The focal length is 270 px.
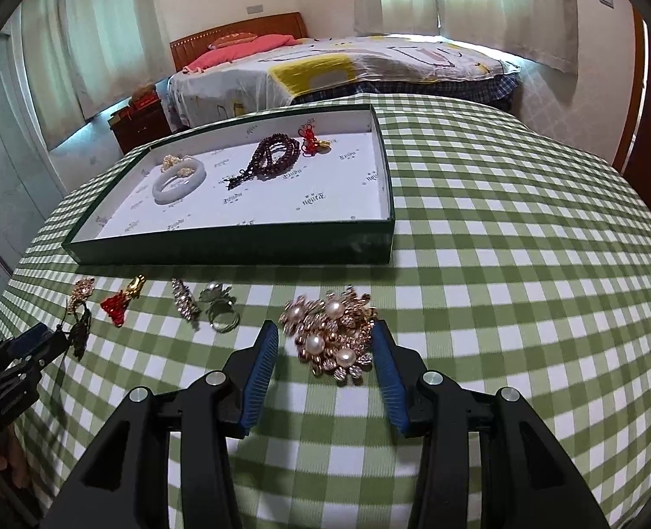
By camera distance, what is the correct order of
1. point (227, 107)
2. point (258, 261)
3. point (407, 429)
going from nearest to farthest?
point (407, 429) → point (258, 261) → point (227, 107)

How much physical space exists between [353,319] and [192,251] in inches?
4.54

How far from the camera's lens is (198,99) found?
0.97 m

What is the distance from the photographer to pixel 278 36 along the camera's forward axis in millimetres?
1591

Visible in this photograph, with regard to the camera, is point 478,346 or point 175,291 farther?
point 175,291

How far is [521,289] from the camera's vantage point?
0.13 m

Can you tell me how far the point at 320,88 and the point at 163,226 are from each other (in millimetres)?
506

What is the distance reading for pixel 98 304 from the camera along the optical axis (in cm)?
16.8

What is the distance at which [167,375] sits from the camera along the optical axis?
12.6cm

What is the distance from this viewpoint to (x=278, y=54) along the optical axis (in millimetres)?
756

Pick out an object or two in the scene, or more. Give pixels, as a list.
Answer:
- ring (222,311)

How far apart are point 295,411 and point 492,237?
6.63 inches

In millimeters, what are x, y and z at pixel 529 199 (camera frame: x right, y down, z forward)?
(188, -59, 187)

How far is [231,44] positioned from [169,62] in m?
0.57

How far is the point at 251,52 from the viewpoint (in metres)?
1.49

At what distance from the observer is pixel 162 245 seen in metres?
0.16

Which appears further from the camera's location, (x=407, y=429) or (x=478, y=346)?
(x=478, y=346)

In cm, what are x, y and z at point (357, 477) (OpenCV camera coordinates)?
(1.4, 9.2, 8.7)
